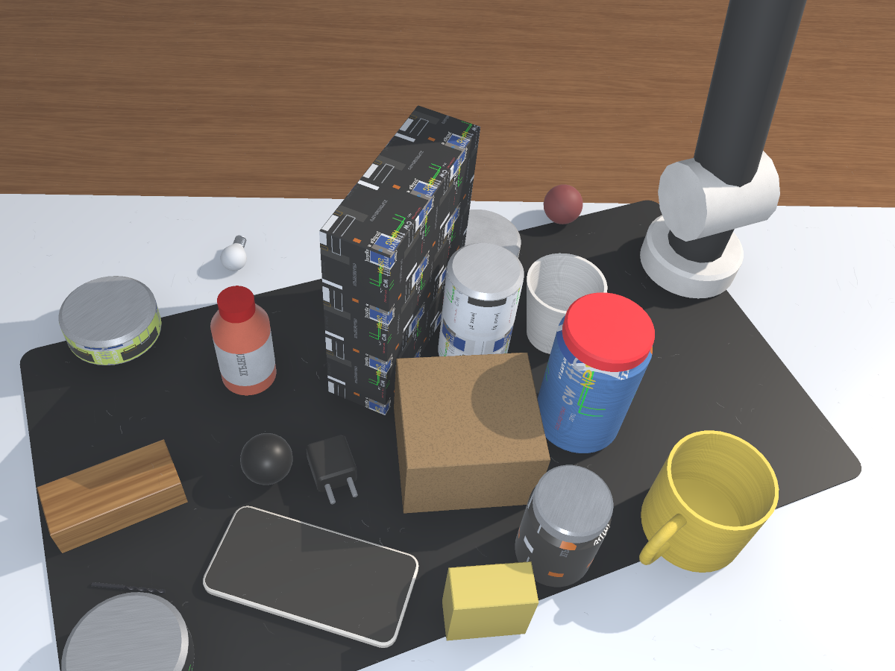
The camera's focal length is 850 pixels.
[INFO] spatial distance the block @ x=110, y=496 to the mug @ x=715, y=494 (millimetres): 502
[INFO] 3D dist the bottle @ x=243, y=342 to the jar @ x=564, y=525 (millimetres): 304
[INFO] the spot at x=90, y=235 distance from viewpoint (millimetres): 875
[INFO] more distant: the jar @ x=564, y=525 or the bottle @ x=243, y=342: bottle
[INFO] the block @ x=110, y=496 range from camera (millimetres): 660
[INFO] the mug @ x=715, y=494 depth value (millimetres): 736
